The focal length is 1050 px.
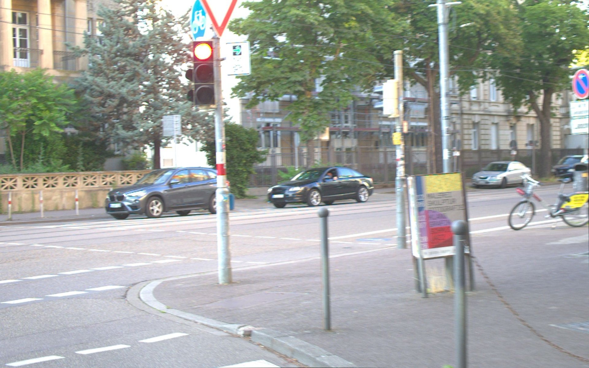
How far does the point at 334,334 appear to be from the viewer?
29.2 ft

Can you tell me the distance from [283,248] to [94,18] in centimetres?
2793

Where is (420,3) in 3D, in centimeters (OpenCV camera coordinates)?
(611, -840, 5040)

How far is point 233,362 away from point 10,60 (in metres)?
36.2

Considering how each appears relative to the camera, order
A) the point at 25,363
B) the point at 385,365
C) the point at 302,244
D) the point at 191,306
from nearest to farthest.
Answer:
the point at 385,365, the point at 25,363, the point at 191,306, the point at 302,244

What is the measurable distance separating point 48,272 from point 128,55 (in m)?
27.6

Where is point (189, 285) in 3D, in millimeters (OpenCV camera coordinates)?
(-1355, 1375, 13807)

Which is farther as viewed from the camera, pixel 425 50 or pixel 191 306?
pixel 425 50

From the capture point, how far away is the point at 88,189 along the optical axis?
39625 mm

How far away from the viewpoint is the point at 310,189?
124 ft

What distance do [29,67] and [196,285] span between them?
30.8 meters

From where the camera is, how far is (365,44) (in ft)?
157

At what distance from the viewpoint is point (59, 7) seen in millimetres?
43890

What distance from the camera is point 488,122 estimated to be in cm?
7669

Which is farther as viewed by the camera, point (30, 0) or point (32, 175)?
point (30, 0)

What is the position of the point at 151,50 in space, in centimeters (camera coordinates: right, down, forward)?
(-564, -516, 4192)

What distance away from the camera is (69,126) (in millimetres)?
44142

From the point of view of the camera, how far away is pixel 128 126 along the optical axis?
4129cm

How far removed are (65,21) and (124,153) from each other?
692 centimetres

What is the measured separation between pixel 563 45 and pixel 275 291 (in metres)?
47.6

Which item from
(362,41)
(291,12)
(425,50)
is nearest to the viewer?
(291,12)

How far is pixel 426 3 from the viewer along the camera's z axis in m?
50.6

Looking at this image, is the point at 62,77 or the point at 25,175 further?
the point at 62,77
